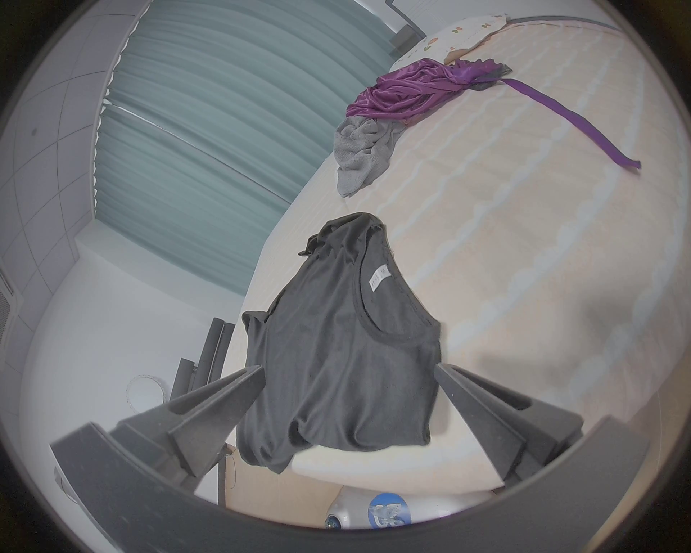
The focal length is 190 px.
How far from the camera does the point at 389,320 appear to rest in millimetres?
187

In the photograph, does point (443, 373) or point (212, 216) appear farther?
point (212, 216)

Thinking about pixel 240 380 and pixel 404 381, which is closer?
pixel 240 380

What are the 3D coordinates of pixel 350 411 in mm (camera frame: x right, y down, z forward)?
(6, 127, 154)

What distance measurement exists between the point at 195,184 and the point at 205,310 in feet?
5.037

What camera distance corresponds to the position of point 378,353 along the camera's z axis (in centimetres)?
17.5

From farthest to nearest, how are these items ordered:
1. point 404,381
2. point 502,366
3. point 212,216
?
point 212,216 → point 404,381 → point 502,366

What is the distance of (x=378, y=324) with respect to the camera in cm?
19.6

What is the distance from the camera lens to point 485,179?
15.6 cm

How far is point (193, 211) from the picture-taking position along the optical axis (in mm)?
1556

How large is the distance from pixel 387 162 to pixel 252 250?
2.024 metres

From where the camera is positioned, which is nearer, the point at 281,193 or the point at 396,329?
the point at 396,329

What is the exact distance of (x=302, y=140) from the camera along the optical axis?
50.45 inches

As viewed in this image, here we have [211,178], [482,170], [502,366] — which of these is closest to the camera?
[502,366]

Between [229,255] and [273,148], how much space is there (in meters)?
1.346

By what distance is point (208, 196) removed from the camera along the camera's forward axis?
1483 mm

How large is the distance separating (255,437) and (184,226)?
2.298 meters

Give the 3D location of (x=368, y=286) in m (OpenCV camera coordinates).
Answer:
(0.030, 0.012, 0.235)

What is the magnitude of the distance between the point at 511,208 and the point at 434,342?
0.137 m

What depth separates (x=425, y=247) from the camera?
192 mm

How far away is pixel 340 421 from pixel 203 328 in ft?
9.061

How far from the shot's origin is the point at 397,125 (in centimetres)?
36.8

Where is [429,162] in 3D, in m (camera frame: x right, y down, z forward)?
(0.130, -0.175, 0.244)
